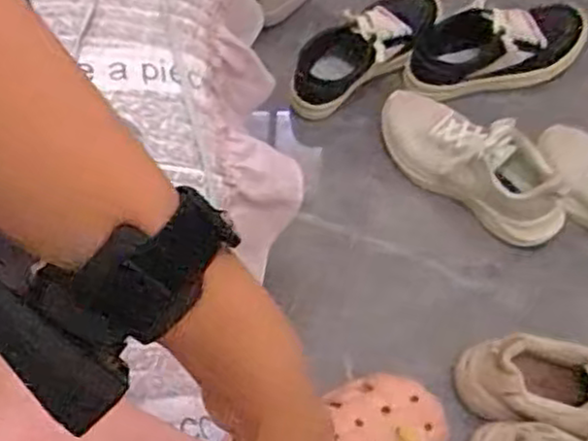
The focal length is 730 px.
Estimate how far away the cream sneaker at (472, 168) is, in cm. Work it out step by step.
Edge pixels: (384, 102), (565, 220)
Real size across the line of sight ≈ 26.2 cm
Apparent size = √((565 − 384)² + (220 − 102)²) = 216 px
Distance from the camera = focal length × real size / apparent size = 730 × 26.2 / 216 = 88.5 cm
